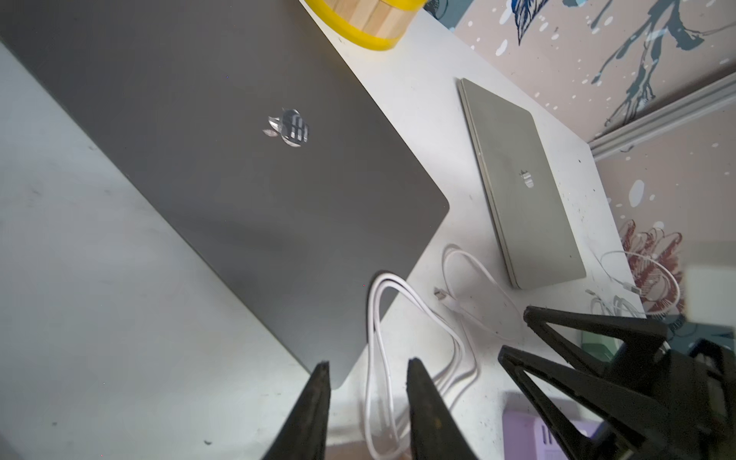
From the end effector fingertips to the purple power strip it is 23.8 cm.
